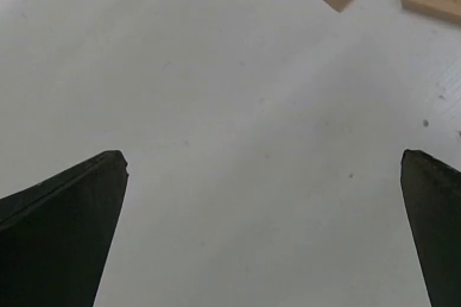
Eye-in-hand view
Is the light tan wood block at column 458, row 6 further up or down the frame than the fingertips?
up
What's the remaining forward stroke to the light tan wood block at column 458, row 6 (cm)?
21.4 cm
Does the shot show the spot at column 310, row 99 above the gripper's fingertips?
yes
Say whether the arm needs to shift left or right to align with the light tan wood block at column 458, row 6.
right
